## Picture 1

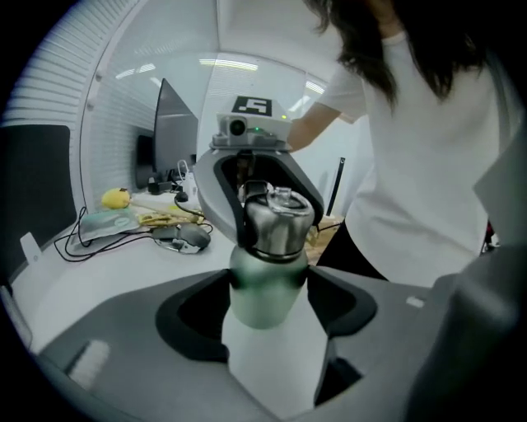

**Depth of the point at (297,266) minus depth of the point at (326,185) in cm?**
about -176.6 cm

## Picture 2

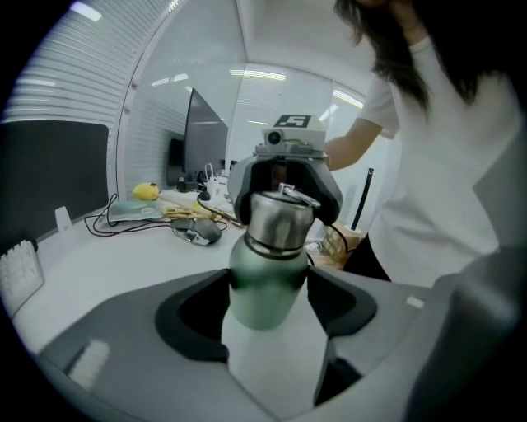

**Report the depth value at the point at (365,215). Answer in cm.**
about 164.9 cm

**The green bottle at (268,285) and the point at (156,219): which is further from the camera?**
the point at (156,219)

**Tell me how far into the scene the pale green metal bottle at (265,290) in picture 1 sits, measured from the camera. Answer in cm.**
about 9.4 cm

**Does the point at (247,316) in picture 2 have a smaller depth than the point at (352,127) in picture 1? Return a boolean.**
true

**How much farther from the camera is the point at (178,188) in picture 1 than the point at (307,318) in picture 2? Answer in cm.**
37.3 cm

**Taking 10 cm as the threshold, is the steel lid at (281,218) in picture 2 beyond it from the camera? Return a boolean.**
false

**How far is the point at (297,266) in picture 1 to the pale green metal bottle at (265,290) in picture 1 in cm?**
about 3.3 cm

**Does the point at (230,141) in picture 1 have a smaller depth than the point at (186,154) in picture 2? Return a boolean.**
true

